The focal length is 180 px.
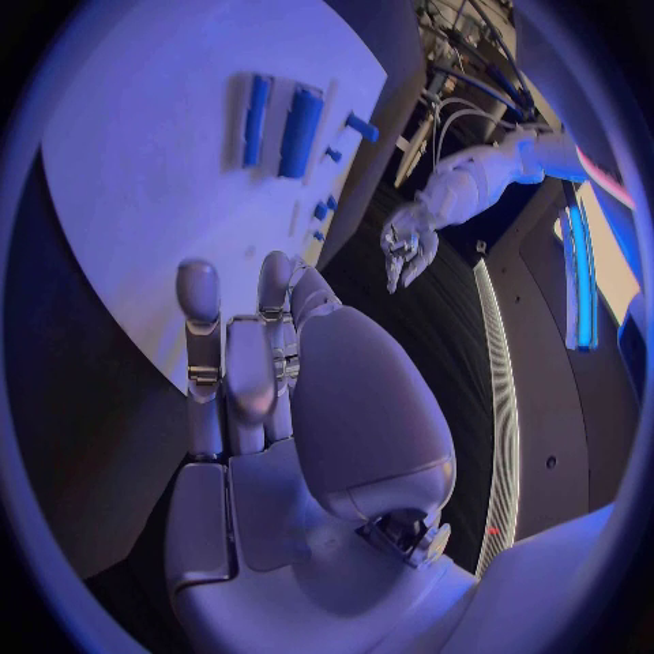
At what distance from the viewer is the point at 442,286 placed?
159.5 centimetres

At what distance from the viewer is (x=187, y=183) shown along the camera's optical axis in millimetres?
83

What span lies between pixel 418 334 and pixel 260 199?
123.1 centimetres

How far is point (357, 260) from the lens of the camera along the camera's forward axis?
1163 millimetres

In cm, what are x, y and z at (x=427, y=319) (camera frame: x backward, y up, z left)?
(-125.3, 4.2, -79.5)

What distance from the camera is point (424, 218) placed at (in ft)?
1.011

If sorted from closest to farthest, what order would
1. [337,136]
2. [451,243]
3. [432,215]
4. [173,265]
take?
[173,265] < [337,136] < [432,215] < [451,243]

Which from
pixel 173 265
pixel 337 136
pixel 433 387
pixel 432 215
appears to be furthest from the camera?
pixel 433 387

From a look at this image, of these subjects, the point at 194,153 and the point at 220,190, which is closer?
the point at 194,153

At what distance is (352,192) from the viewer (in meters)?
0.454

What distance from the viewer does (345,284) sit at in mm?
1030

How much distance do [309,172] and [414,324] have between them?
117.7 centimetres

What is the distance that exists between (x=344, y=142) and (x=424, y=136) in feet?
5.112

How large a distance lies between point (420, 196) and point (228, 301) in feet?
1.244

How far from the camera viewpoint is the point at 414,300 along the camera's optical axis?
127.4 cm

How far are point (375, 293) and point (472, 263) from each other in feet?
8.405

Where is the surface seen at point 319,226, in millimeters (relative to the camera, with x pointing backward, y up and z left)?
(-350, 161, 6)

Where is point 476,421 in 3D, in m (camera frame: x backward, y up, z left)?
(-1.104, -0.625, -1.260)

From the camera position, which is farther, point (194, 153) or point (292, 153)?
point (292, 153)

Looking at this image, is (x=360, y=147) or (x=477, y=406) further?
(x=477, y=406)

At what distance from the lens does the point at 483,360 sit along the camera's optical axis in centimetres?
148.6

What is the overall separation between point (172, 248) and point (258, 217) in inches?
3.73

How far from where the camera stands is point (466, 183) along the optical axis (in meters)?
0.244
